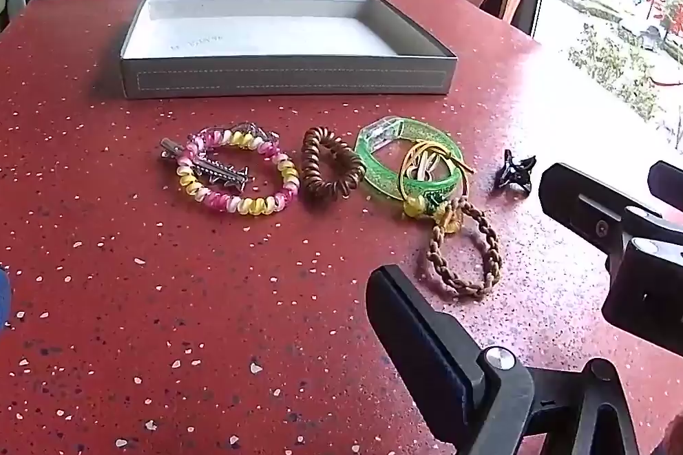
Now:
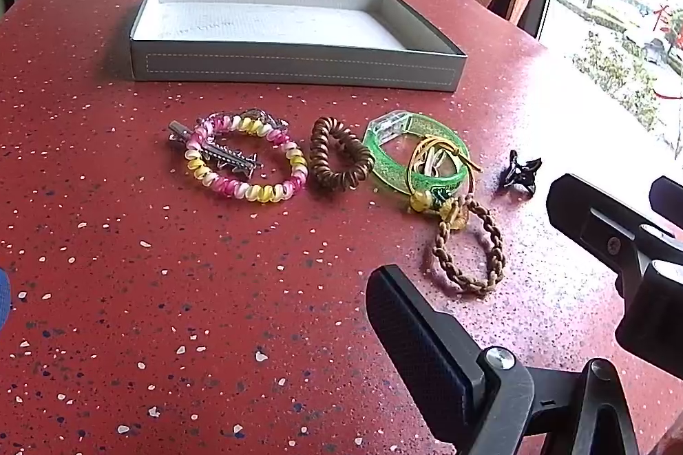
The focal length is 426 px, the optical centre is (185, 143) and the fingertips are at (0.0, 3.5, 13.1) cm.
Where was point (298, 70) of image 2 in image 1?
[288, 81]
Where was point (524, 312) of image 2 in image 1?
[522, 312]
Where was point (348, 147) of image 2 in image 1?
[340, 156]
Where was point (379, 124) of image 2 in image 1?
[370, 132]
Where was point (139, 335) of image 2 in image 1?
[135, 351]
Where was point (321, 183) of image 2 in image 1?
[313, 193]
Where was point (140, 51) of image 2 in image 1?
[131, 69]
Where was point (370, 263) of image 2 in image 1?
[364, 271]
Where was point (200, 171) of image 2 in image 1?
[192, 186]
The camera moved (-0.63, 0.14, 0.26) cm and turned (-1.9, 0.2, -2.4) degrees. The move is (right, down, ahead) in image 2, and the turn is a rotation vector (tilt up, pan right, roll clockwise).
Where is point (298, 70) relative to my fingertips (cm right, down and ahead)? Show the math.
In image 1: (288, 81)
Lens distortion: small
Corrected for the turn = (288, 81) rotated by (1.9, -0.2, 2.4) degrees = (290, 71)
Shift in x = 290 - 298 = -8 px, too small to triangulate
Depth by eye ≈ 32.0 cm
Right of the camera ≈ 8.8 cm
Down from the camera ≈ -5.7 cm
From the fingertips = (right, down, depth) - fingertips = (8.8, -5.7, 32.0) - (0.0, 3.5, 13.1) = (8.8, -9.2, 18.9) cm
Between the fingers? no
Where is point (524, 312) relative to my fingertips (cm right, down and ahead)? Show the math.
In image 1: (522, 312)
Lens distortion: too large to triangulate
Depth by eye ≈ 15.2 cm
Right of the camera ≈ 17.2 cm
Down from the camera ≈ 8.6 cm
From the fingertips = (right, down, depth) - fingertips = (17.2, 8.6, 15.2) - (0.0, 3.5, 13.1) = (17.2, 5.1, 2.1) cm
Between the fingers? no
